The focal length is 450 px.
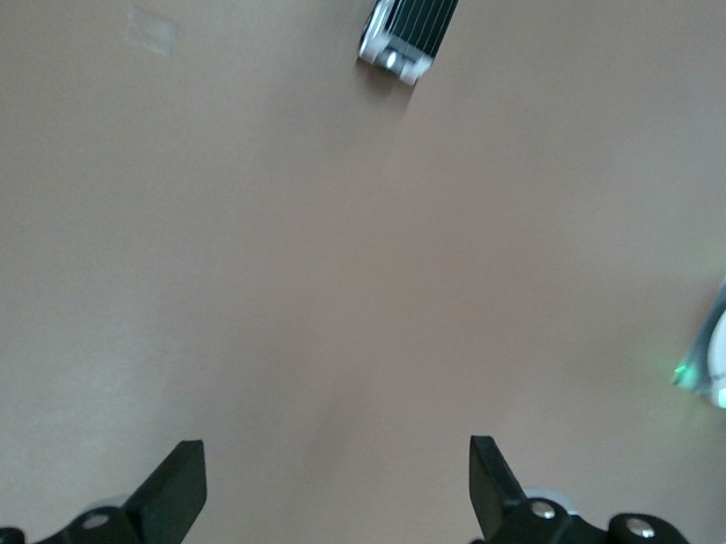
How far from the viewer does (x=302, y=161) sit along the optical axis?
354 millimetres

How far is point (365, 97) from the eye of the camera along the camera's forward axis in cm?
35.8

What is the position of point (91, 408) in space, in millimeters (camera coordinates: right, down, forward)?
(-211, 106, 346)

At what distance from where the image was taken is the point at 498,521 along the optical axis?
0.111m

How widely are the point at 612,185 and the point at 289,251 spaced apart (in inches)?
12.87

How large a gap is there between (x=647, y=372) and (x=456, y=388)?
0.253 meters

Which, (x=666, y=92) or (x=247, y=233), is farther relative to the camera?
(x=666, y=92)

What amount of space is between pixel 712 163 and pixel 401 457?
1.495 ft

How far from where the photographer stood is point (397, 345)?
0.412m

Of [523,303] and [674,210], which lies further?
[674,210]

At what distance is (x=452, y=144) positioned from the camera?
38.7 centimetres

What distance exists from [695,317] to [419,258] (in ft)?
1.208

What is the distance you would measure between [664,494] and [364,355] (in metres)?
0.476

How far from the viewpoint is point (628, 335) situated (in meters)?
0.493

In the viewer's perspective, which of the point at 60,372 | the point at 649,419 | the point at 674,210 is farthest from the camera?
the point at 649,419

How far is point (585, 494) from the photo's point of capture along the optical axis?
0.526 m

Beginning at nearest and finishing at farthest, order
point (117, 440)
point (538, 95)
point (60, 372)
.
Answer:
point (60, 372) → point (117, 440) → point (538, 95)

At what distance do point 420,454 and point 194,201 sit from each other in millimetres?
318

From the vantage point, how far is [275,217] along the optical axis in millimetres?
357

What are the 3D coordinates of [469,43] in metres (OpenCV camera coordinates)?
(0.089, -0.191, 0.373)

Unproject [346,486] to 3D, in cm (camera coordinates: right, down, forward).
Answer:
(-1.6, 20.8, 42.7)

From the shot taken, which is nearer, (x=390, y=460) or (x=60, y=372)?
(x=60, y=372)

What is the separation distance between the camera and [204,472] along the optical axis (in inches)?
5.95
